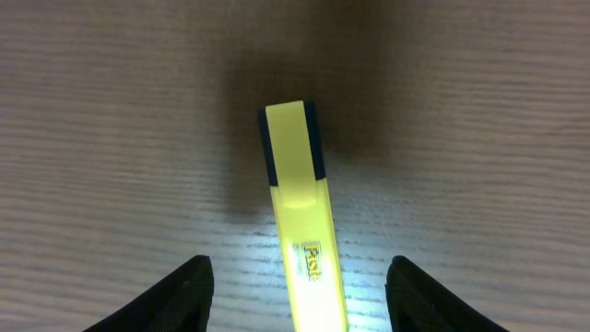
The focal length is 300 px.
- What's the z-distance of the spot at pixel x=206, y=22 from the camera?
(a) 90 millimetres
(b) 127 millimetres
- (b) 127 millimetres
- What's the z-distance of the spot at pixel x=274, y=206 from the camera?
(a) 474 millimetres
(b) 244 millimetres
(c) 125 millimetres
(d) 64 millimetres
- (c) 125 millimetres
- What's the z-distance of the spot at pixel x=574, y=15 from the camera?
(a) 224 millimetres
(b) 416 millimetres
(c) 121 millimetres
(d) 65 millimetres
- (c) 121 millimetres
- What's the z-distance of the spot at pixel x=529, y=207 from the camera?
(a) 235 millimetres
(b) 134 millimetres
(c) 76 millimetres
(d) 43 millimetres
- (b) 134 millimetres
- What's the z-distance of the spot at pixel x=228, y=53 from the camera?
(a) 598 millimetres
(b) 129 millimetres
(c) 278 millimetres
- (b) 129 millimetres
